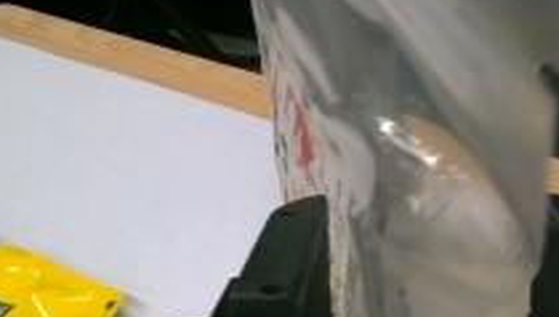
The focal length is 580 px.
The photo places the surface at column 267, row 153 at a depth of 445 mm.
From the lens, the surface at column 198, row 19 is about 1752 mm away.
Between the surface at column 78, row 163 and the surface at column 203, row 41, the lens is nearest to the surface at column 78, row 163.
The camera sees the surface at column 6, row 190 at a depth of 454 mm.
